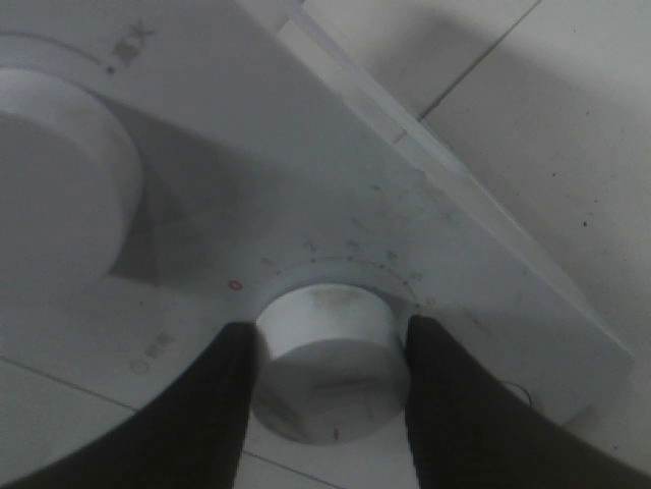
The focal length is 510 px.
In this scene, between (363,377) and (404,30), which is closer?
(363,377)

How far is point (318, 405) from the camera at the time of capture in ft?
0.364

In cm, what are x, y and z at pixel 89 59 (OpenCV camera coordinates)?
(-4.0, -2.8, 8.7)

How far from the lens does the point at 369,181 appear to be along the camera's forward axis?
0.107 m

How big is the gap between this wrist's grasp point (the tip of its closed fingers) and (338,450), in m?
0.048

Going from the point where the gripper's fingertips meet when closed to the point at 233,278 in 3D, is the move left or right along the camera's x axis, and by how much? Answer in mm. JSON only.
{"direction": "left", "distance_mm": 21}

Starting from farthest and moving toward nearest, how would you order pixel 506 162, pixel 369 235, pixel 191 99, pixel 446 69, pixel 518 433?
pixel 446 69 → pixel 506 162 → pixel 369 235 → pixel 191 99 → pixel 518 433

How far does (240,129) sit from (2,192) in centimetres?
4.0

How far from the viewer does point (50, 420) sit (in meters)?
0.128

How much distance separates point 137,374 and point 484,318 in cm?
8.9

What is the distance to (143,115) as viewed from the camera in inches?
3.64

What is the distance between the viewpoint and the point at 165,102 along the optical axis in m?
0.092

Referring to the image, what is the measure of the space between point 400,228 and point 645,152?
0.166 m

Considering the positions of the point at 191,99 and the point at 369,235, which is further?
the point at 369,235

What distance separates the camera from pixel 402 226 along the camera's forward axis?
0.114 m

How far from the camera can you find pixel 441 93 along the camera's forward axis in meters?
0.384

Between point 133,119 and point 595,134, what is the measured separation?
0.756ft

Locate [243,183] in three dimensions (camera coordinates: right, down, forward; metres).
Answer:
(-0.017, -0.008, 0.103)

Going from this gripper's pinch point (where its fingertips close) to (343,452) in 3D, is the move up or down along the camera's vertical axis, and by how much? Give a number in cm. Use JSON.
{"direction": "down", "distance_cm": 3.7}

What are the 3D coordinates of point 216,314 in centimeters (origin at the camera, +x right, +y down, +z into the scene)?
(-2.5, 2.1, 11.9)

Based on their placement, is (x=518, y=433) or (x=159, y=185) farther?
(x=159, y=185)

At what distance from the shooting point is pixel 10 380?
120 mm

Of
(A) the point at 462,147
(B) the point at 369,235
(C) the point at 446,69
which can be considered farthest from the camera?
(C) the point at 446,69

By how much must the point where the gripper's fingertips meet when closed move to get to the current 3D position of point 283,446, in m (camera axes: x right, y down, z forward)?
(-0.012, 0.033, 0.027)

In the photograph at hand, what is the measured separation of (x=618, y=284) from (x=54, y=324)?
7.53 inches

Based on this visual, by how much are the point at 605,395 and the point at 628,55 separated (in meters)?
0.181

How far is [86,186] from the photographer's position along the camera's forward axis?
0.081m
